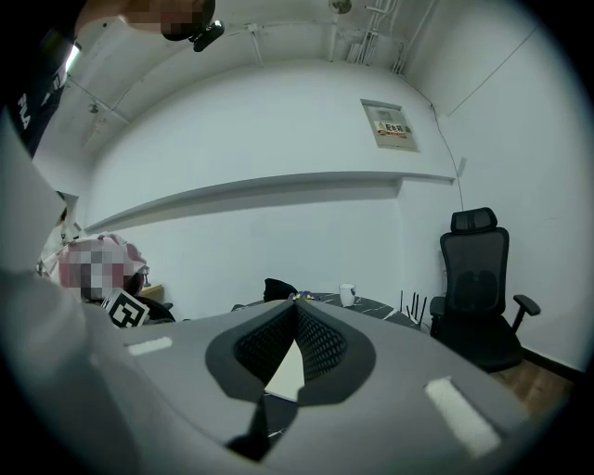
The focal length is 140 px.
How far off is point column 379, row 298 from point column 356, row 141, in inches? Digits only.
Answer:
45.7
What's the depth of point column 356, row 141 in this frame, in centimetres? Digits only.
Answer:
83.5
